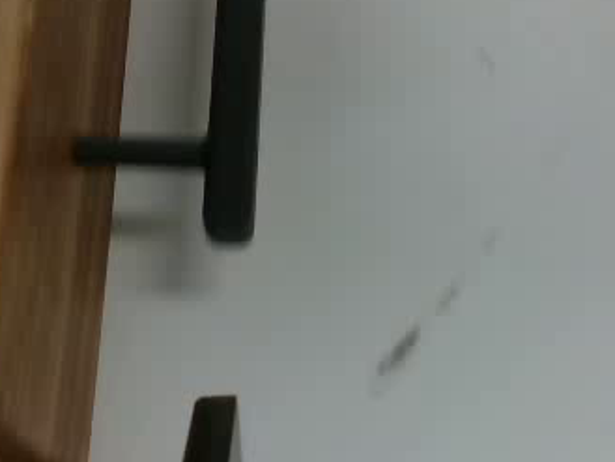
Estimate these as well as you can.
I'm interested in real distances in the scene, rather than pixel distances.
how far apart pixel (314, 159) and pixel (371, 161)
2.0 cm
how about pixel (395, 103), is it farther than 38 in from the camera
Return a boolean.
False
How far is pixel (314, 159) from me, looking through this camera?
40.0 cm
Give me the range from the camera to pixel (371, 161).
39.9 cm
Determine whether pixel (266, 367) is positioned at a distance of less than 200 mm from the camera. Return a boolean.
False
